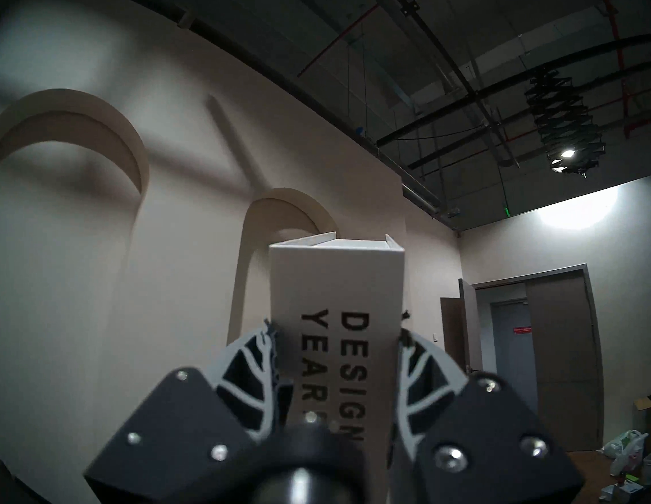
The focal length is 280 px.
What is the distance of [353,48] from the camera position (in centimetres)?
335.5

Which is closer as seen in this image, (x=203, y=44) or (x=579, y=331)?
(x=203, y=44)

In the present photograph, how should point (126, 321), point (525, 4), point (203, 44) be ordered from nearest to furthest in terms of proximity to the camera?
point (126, 321), point (203, 44), point (525, 4)

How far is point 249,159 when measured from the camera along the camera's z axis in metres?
1.639

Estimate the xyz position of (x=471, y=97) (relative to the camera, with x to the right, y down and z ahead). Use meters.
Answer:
(1.002, -1.071, 1.748)

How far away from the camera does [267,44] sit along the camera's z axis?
331.2 cm

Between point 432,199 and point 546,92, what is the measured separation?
225.8cm

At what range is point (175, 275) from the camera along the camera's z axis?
1.211m

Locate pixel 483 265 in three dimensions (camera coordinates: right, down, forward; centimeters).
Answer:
(225.9, 19.8, 379.1)

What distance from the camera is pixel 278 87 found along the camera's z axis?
196.3 cm

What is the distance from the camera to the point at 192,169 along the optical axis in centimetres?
138.3

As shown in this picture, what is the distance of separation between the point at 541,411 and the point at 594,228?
7.526 feet

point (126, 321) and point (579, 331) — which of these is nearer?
point (126, 321)

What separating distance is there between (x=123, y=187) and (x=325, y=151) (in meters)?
1.403

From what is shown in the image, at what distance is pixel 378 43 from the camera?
3.322 meters

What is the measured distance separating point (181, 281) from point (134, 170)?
0.664 meters

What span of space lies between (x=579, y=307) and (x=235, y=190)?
150.41 inches

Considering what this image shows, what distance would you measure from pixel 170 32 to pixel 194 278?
4.882 feet

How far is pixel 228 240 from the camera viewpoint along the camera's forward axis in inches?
56.05

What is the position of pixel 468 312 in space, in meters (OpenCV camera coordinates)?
(1.704, 0.730, 3.182)

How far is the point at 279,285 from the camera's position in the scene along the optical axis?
0.114m

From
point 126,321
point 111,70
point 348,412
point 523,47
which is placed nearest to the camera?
point 348,412
